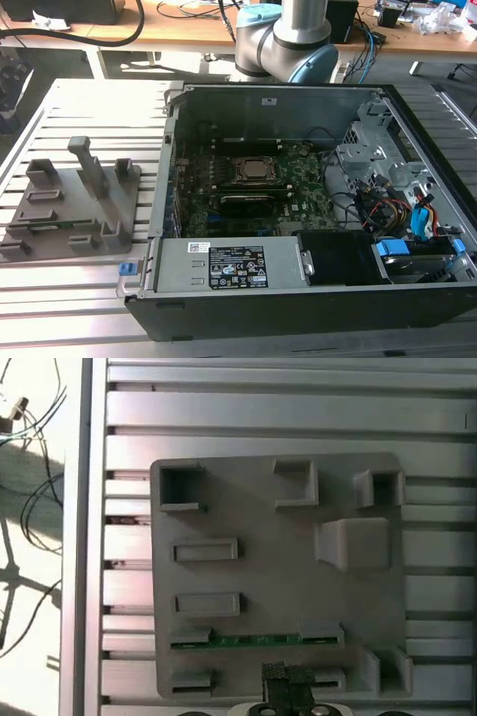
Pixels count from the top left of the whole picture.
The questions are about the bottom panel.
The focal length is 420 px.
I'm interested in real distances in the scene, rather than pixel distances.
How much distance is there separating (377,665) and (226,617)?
12.9cm

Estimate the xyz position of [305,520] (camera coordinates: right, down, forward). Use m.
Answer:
(0.058, -0.015, 0.357)

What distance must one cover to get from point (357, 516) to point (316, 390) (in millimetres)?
118

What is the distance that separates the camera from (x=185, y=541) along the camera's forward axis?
1.151 ft

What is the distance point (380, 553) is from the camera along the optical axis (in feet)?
0.72

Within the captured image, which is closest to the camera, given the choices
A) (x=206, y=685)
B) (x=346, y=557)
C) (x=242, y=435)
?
(x=346, y=557)

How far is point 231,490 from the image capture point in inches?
14.16

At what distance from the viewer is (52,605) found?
1232mm

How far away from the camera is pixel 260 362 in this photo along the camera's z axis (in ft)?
1.20

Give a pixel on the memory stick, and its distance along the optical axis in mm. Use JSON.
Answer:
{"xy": [253, 639], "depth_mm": 356}

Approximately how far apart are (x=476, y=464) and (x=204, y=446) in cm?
24.2

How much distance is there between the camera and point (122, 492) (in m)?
0.37

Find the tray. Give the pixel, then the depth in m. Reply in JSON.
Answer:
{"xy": [272, 564], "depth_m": 0.359}

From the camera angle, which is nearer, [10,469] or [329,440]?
[329,440]

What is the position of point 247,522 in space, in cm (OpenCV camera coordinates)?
(0.8, -1.3, 35.9)

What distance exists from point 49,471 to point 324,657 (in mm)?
1106

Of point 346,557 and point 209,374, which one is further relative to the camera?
point 209,374

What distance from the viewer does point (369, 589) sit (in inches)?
14.07

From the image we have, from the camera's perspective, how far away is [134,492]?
1.223ft
